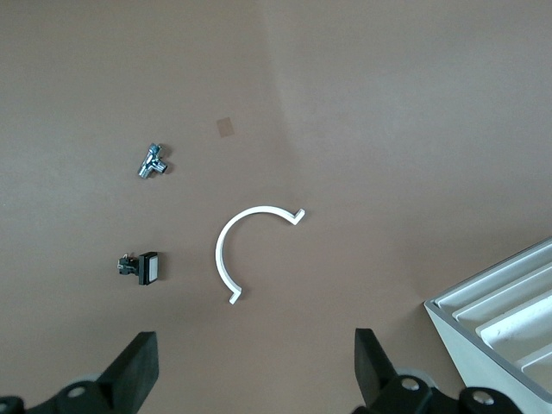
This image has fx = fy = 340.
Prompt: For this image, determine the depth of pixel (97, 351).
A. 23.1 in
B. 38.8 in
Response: A.

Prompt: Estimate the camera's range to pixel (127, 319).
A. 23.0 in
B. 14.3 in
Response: A.

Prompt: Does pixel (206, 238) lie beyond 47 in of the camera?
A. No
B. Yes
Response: A.

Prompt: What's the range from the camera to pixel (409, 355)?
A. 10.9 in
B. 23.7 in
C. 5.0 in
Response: B.

